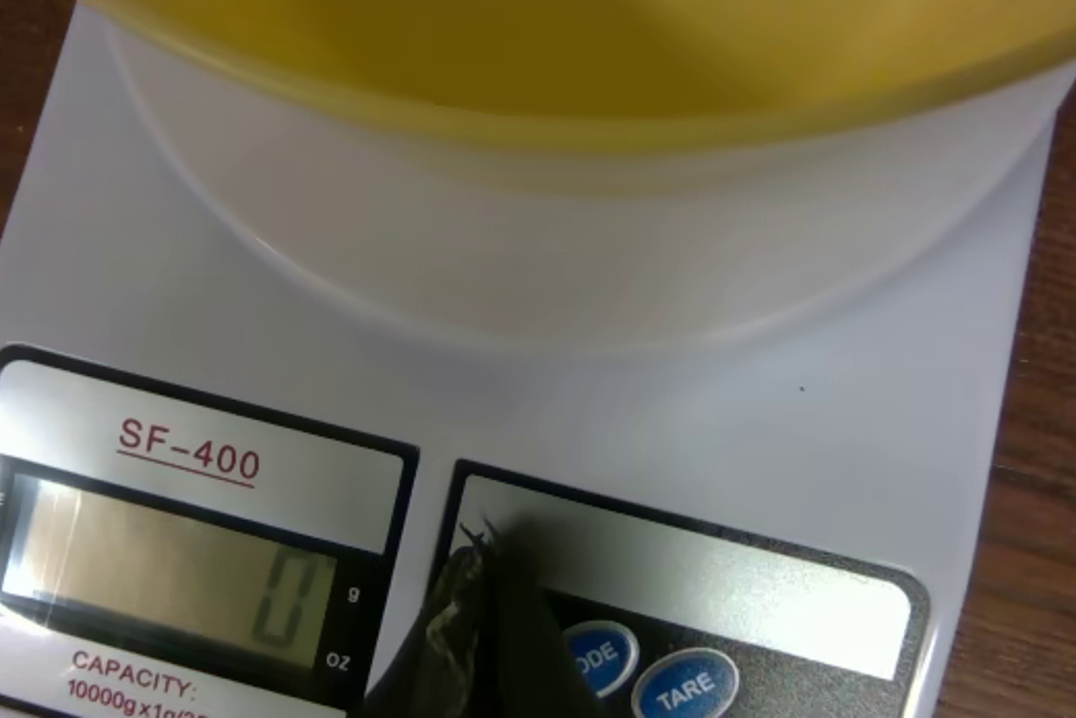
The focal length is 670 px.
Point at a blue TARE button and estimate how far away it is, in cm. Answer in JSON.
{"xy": [677, 685], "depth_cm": 9.5}
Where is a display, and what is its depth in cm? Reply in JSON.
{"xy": [116, 559], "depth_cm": 10.2}
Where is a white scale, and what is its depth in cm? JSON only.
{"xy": [232, 450], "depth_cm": 10.1}
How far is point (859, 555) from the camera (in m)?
0.094
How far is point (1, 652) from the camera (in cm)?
10.4
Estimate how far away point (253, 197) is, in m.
0.091
